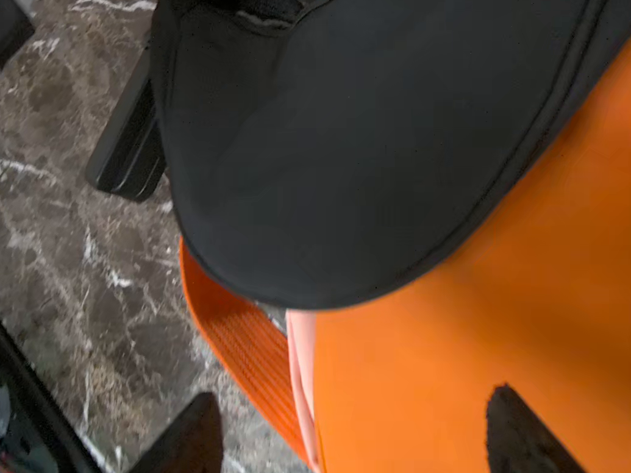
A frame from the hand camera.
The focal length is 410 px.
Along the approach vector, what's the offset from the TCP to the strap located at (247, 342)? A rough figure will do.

roughly 128 mm

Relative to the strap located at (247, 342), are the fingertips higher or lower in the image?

lower

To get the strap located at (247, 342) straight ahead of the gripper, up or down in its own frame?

down

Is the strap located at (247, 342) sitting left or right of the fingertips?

left

